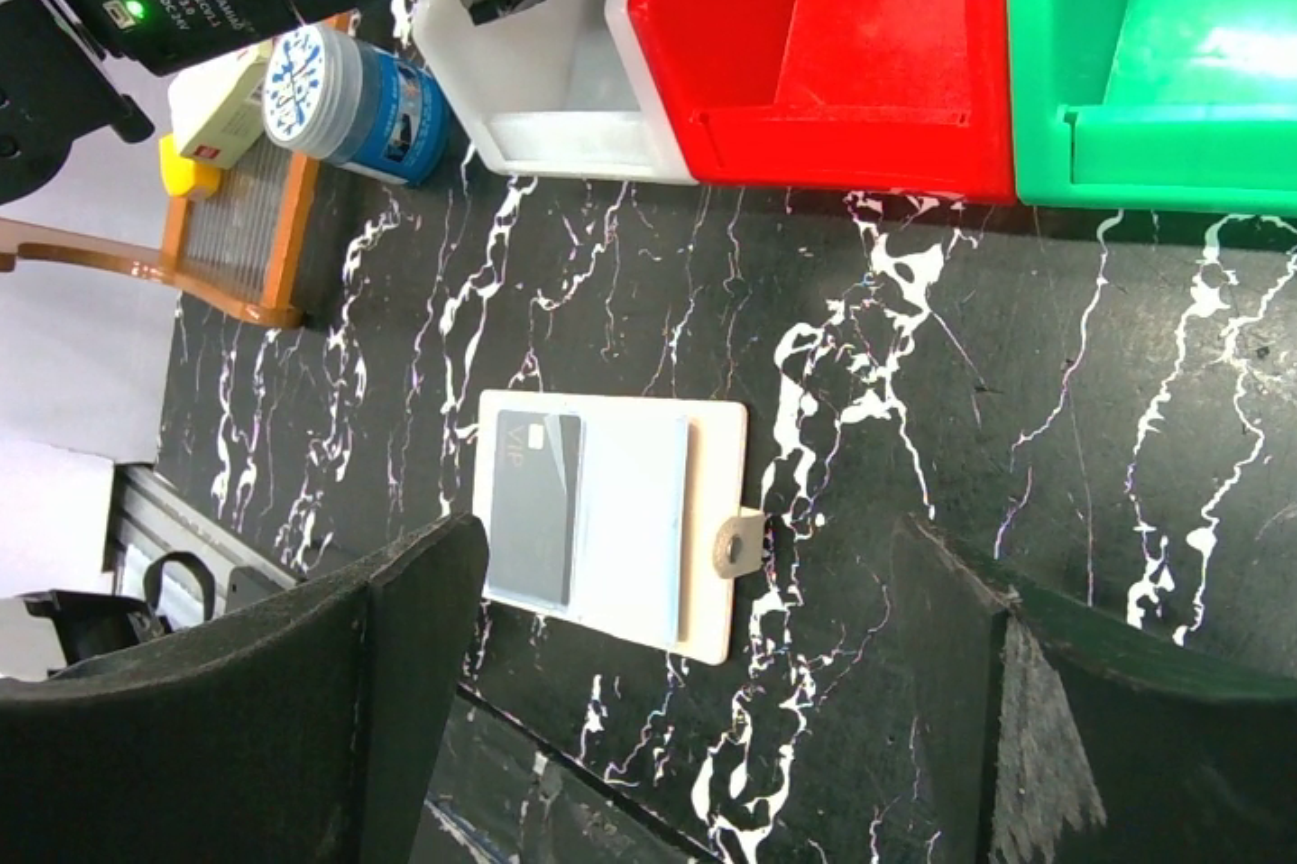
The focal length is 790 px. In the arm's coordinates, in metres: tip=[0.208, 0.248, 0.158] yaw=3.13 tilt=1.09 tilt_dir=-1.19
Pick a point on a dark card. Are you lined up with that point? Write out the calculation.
Dark card: at (538, 509)
Where the gripper would land, going straight down: (946, 517)
Offset right in the picture ≈ -0.187 m
Offset up in the picture ≈ 0.004 m
Picture right, in the arm's axes = (cos(yaw), sin(yaw)) = (cos(3.13), sin(3.13)) = (-1.000, 0.012)
Picture up, in the arm's axes = (-sin(yaw), cos(yaw)) = (-0.012, -1.000)
Move = offset right · picture right + offset up · picture up = -0.187 · (-1.000, 0.012) + 0.004 · (-0.012, -1.000) = (0.187, -0.006) m
Goal = tip + move = (0.208, 0.248) + (0.187, -0.006) = (0.395, 0.242) m
Length of the move = √(0.187² + (-0.006)²) = 0.187 m
Lined up (within 0.02 m)? 0.187 ≥ 0.02, so no
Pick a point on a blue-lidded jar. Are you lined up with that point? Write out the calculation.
Blue-lidded jar: at (345, 107)
Where the gripper would land, going straight down: (946, 517)
Offset right in the picture ≈ -0.270 m
Offset up in the picture ≈ 0.201 m
Picture right, in the arm's axes = (cos(yaw), sin(yaw)) = (cos(3.13), sin(3.13)) = (-1.000, 0.012)
Picture up, in the arm's axes = (-sin(yaw), cos(yaw)) = (-0.012, -1.000)
Move = offset right · picture right + offset up · picture up = -0.270 · (-1.000, 0.012) + 0.201 · (-0.012, -1.000) = (0.268, -0.204) m
Goal = tip + move = (0.208, 0.248) + (0.268, -0.204) = (0.476, 0.044) m
Length of the move = √(0.268² + (-0.204)²) = 0.337 m
Lined up (within 0.02 m)? 0.337 ≥ 0.02, so no
